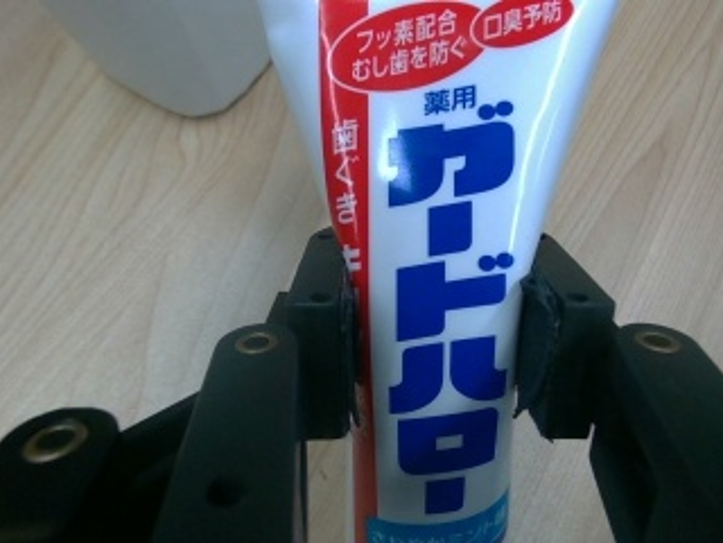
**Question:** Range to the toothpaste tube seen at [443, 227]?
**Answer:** 8.5 cm

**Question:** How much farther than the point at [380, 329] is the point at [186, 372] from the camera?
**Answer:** 7.7 cm

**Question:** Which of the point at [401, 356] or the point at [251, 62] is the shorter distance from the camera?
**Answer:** The point at [401, 356]

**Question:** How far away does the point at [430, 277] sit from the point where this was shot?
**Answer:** 8.7 cm

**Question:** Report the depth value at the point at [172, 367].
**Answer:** 16.8 cm

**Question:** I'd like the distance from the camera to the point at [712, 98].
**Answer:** 18.1 cm

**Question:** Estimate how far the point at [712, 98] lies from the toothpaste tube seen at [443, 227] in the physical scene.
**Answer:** 16.6 cm

